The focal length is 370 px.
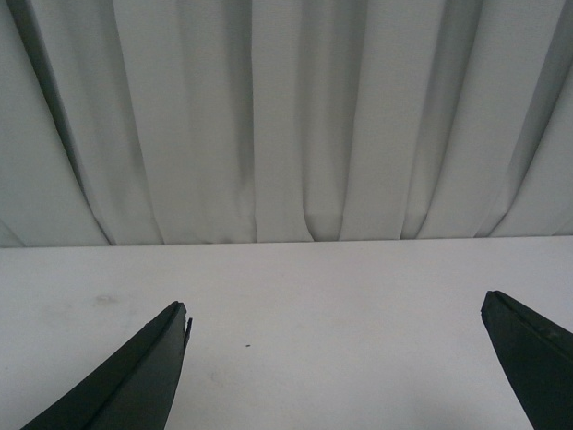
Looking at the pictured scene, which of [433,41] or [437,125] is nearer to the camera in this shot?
[433,41]

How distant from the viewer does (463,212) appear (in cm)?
54.0

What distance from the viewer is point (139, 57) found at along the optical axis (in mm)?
398

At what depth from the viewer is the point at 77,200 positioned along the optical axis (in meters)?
0.522

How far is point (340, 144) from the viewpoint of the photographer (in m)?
0.480

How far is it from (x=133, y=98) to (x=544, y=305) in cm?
56.1

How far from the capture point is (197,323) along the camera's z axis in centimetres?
44.0

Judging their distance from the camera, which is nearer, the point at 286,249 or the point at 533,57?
the point at 533,57

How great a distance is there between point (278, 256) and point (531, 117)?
0.385 metres

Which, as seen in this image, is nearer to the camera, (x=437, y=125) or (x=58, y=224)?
(x=437, y=125)

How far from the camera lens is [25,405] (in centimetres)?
35.3

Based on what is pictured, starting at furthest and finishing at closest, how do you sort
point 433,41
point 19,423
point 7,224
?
1. point 7,224
2. point 433,41
3. point 19,423

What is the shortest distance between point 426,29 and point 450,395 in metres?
0.374

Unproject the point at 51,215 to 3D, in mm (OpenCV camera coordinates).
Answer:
(-346, 1, 539)

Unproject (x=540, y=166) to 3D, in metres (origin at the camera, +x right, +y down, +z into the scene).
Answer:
(0.347, -0.066, 0.496)

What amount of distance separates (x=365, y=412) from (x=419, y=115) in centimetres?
33.3

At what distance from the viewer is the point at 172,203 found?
1.703 ft

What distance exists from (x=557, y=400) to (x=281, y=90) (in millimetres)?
397

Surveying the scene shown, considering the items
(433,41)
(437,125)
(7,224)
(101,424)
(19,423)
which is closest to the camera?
(101,424)

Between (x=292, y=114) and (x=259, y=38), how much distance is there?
91 millimetres

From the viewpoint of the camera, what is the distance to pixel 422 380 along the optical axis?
1.201ft

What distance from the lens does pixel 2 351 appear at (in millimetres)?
411

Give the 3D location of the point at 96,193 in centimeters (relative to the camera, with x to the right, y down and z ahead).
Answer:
(-26.3, -3.0, 50.9)
